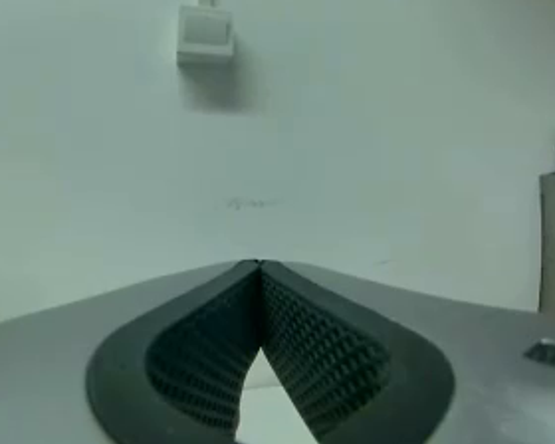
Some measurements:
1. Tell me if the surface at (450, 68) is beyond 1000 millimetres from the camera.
no
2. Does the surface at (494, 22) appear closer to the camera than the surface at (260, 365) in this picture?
no
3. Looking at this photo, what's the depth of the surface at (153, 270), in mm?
Depth: 435 millimetres.
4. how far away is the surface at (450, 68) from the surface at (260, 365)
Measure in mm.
approx 743 millimetres
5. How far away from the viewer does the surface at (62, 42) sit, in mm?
Looks like 328 millimetres.
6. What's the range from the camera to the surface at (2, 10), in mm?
The surface at (2, 10) sits about 279 millimetres away.
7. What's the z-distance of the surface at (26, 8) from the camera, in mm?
The surface at (26, 8) sits about 293 millimetres away.
